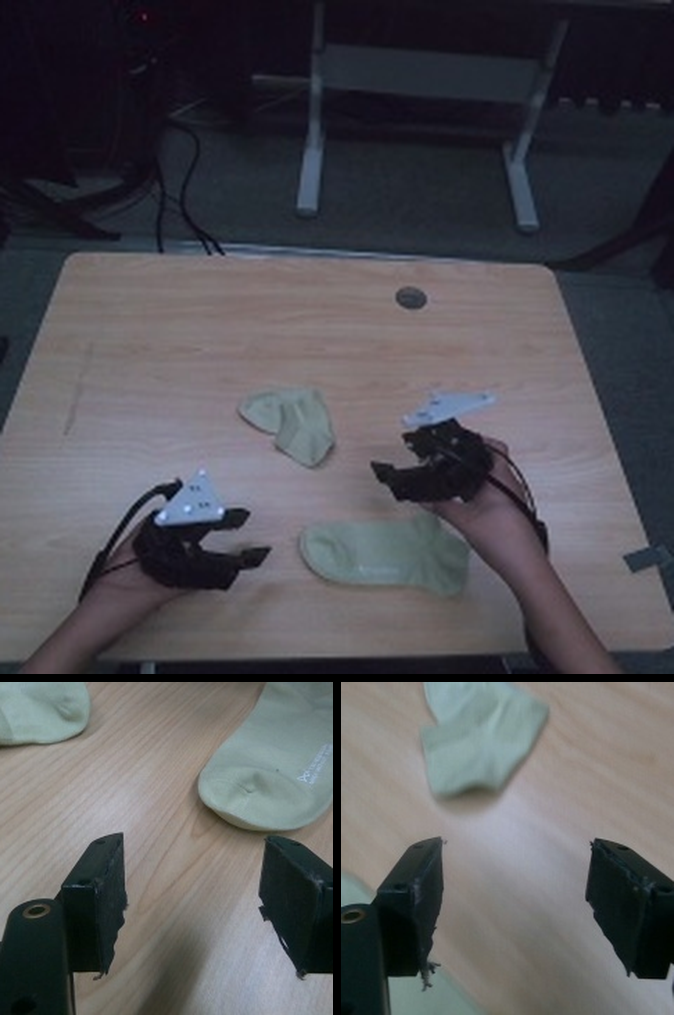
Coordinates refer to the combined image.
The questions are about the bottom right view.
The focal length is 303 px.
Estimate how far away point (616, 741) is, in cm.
23.2
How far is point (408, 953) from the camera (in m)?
0.074
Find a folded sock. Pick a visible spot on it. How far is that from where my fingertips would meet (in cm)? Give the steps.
Where the fingertips would meet: at (510, 865), depth ~ 11.2 cm
Folded sock: at (481, 735), depth ~ 23.4 cm
Ahead = object depth - fingertip depth = 23.4 - 11.2 = 12.2 cm
Right of the fingertips ~ -1.2 cm
Down from the fingertips ~ -9.4 cm
Total distance = sqrt(ahead**2 + right**2 + down**2) = sqrt(12.2**2 + (-1.2)**2 + (-9.4)**2) = 15.4 cm
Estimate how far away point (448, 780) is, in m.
0.212
